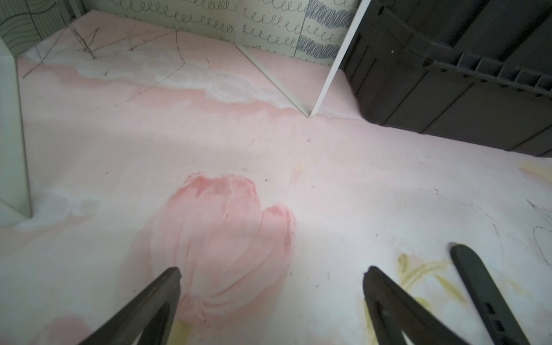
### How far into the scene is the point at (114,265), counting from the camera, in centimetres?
About 12.7 centimetres

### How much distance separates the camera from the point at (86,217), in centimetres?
About 14.0 centimetres

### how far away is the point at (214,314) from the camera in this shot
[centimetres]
About 12.4 centimetres

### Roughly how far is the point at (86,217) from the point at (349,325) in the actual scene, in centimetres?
About 20.1 centimetres

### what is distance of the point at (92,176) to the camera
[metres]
About 0.158 metres

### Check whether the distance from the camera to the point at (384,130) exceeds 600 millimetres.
No

